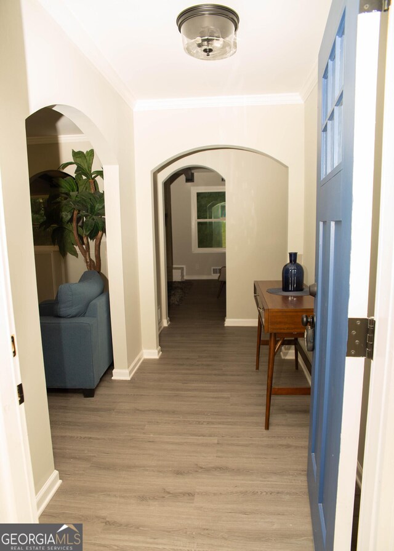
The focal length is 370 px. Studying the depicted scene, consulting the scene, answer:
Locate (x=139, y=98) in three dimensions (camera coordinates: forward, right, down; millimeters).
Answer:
(3648, -562, -1733)

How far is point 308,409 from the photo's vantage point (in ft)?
9.81

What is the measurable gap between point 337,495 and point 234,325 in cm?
415

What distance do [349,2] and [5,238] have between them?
1204 millimetres

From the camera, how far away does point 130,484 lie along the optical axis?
2148mm

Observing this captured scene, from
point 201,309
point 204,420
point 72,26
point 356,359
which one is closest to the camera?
point 356,359

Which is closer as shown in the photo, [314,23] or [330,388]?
[330,388]

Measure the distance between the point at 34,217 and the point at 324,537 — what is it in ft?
16.7

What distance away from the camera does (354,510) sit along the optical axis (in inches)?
74.9

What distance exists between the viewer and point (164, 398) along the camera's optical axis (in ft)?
10.5

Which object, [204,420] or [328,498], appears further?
[204,420]

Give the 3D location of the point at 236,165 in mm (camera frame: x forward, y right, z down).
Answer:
(4984, 529, -1465)

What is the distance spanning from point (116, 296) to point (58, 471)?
5.29ft

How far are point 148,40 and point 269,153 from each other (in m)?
1.67

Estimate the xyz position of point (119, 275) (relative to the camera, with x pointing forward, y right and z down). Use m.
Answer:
(3.51, -0.72, 0.00)

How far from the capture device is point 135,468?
2.29 m

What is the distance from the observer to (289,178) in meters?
3.74

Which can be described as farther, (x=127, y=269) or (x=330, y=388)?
(x=127, y=269)

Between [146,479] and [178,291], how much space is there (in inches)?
235

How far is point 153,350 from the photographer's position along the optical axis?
4.19m

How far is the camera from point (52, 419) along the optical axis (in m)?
2.89

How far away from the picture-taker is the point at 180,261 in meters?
9.88

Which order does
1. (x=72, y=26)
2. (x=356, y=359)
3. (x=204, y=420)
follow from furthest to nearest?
(x=204, y=420)
(x=72, y=26)
(x=356, y=359)
